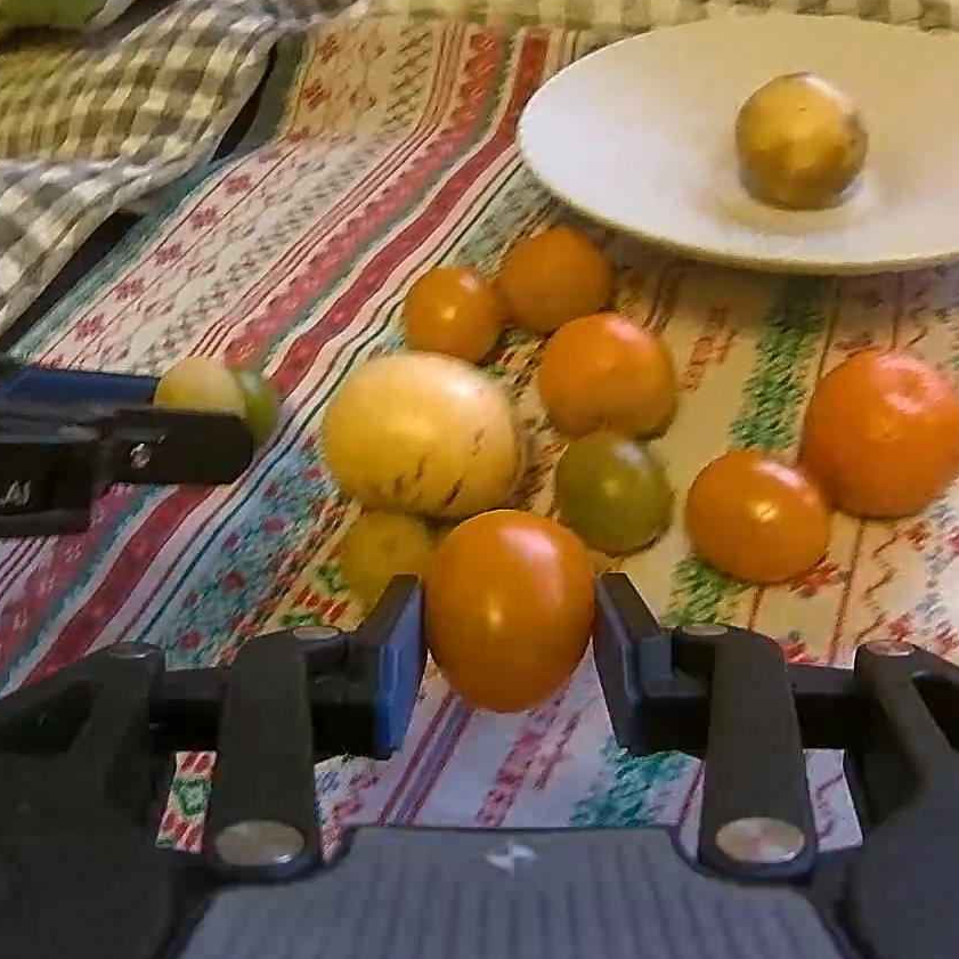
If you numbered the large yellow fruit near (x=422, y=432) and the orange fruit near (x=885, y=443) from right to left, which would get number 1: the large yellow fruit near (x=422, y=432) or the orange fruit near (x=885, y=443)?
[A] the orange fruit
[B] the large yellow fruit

A

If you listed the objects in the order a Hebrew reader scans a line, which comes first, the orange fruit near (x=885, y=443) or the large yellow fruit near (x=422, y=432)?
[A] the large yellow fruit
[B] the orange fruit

B

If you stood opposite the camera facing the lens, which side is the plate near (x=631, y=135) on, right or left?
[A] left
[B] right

A

